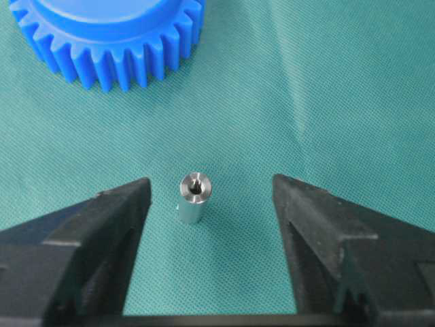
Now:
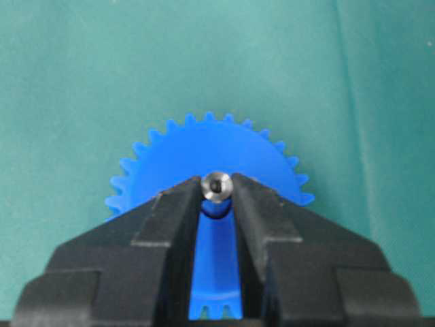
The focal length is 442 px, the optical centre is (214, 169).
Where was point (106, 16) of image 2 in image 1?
out of view
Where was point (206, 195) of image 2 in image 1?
moved
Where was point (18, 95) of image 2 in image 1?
out of view
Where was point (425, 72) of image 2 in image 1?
out of view
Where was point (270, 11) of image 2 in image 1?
out of view
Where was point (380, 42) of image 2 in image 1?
out of view
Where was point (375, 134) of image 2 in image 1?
out of view
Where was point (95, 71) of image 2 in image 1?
out of view
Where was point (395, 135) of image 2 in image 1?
out of view
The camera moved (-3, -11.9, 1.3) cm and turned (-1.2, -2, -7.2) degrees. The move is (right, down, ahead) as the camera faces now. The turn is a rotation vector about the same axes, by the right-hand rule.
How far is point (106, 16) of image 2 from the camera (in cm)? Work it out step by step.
Match in image 1: out of view, so can't triangulate
Estimated depth ≈ 24.2 cm
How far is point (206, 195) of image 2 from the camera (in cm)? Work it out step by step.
Match in image 1: it moved, so can't triangulate
Estimated depth ≈ 16.6 cm
